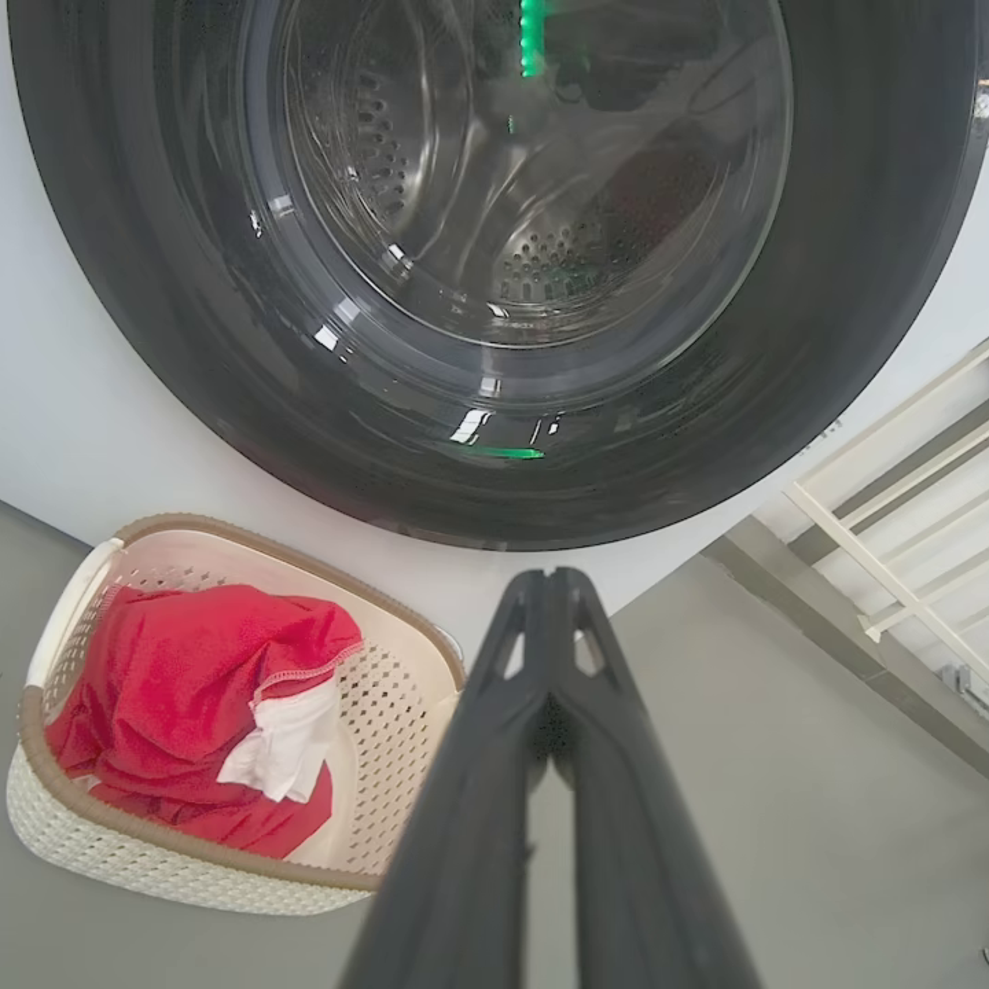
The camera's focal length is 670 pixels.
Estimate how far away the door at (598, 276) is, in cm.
37.3
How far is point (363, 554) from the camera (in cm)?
53.5
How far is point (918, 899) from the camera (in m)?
1.190
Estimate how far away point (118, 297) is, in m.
0.376
